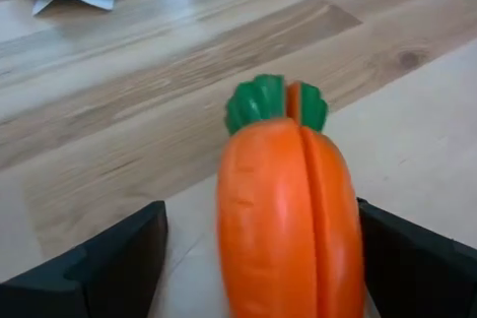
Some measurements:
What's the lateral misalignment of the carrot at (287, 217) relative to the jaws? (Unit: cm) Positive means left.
-0.5
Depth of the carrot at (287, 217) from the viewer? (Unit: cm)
7.9
